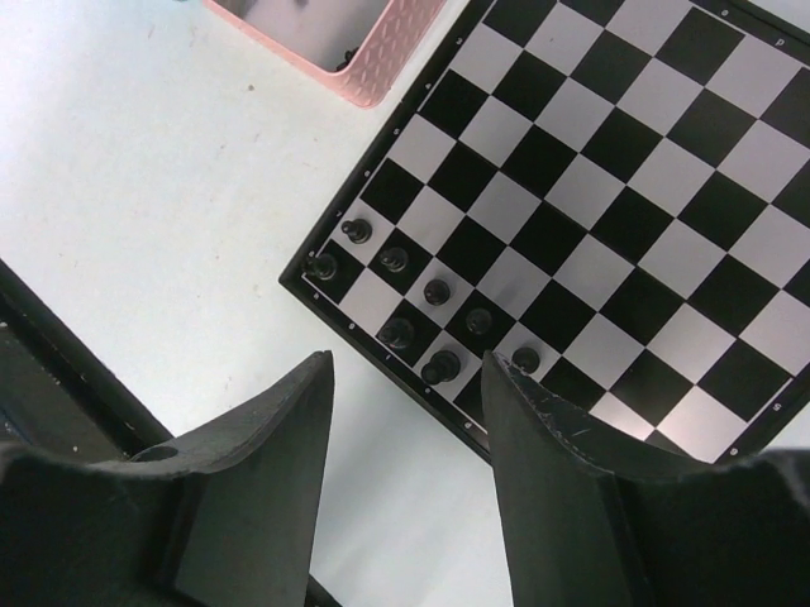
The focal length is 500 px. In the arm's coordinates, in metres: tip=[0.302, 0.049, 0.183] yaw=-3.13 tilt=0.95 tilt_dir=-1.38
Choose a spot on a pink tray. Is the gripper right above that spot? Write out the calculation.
Pink tray: at (372, 70)
Going straight down, the gripper lands at: (474, 344)
Gap right in the picture: about -0.056 m
Gap up in the picture: about 0.167 m
Picture right, in the arm's axes = (cos(yaw), sin(yaw)) = (cos(-3.13), sin(-3.13)) = (-1.000, -0.012)
Picture up, in the arm's axes = (-sin(yaw), cos(yaw)) = (0.012, -1.000)
Move = gap right * picture right + gap up * picture up = -0.056 * (-1.000, -0.012) + 0.167 * (0.012, -1.000) = (0.058, -0.166) m
Target = tip + move = (0.302, 0.049) + (0.058, -0.166) = (0.360, -0.117) m
Length of the move = sqrt(0.058^2 + (-0.166)^2) = 0.176 m
Lined up (within 0.02 m)? 0.176 >= 0.02, so no
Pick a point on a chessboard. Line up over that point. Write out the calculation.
Chessboard: at (577, 202)
Going straight down, the gripper lands at: (474, 344)
Gap right in the picture: about 0.061 m
Gap up in the picture: about 0.080 m
Picture right, in the arm's axes = (cos(yaw), sin(yaw)) = (cos(-3.13), sin(-3.13)) = (-1.000, -0.012)
Picture up, in the arm's axes = (-sin(yaw), cos(yaw)) = (0.012, -1.000)
Move = gap right * picture right + gap up * picture up = 0.061 * (-1.000, -0.012) + 0.080 * (0.012, -1.000) = (-0.060, -0.081) m
Target = tip + move = (0.302, 0.049) + (-0.060, -0.081) = (0.242, -0.032) m
Length of the move = sqrt((-0.060)^2 + (-0.081)^2) = 0.101 m
Lined up before moving (within 0.02 m)? 0.101 >= 0.02, so no
